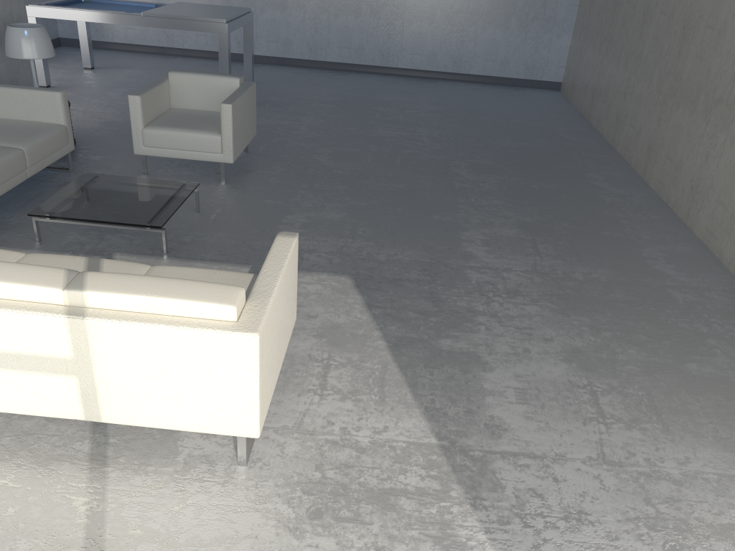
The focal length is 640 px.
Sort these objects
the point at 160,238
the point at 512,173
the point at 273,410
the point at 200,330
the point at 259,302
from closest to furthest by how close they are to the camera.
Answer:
the point at 200,330
the point at 259,302
the point at 273,410
the point at 160,238
the point at 512,173

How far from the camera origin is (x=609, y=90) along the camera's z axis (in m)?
6.79

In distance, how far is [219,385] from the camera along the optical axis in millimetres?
2122

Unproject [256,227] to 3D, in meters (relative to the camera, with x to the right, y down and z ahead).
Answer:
(-0.72, -0.31, 4.13)

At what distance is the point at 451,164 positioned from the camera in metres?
5.59

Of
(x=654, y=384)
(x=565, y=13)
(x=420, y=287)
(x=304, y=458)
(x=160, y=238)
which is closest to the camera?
(x=304, y=458)

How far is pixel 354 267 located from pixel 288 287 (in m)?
1.19

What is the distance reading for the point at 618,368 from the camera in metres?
3.04

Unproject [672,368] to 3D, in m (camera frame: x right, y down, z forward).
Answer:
(1.47, 0.45, 3.07)

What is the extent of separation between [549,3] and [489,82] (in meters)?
1.23

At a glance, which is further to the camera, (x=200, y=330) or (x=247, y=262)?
(x=247, y=262)

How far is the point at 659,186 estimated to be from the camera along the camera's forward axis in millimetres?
5288

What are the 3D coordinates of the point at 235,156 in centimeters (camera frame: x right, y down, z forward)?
(-99, -89, 474)

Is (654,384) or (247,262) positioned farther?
(247,262)

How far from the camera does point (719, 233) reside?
14.0ft

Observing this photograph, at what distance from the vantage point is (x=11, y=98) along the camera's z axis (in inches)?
177

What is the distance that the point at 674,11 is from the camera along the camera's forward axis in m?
5.33

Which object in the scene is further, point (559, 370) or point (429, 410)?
point (559, 370)

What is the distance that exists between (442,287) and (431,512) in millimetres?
1618

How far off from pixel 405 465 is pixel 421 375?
57cm

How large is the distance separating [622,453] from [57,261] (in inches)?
98.3

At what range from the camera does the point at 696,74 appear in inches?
190

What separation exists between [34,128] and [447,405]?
11.4ft
